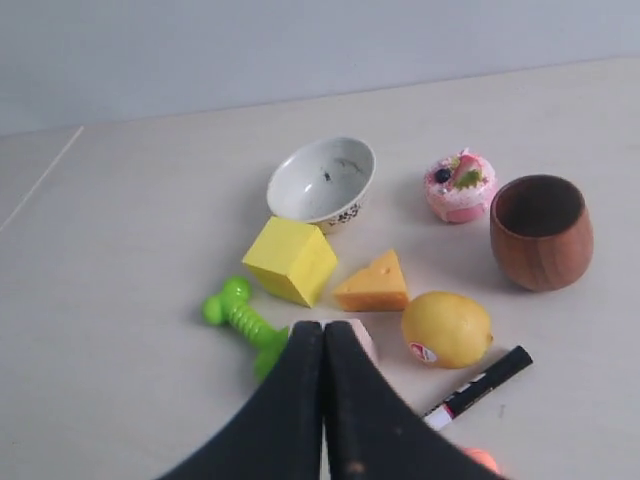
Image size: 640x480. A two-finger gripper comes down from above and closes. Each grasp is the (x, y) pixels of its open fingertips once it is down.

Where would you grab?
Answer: [[479, 237], [604, 228]]

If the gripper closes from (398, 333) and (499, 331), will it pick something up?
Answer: Yes

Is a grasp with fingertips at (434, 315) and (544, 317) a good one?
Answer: No

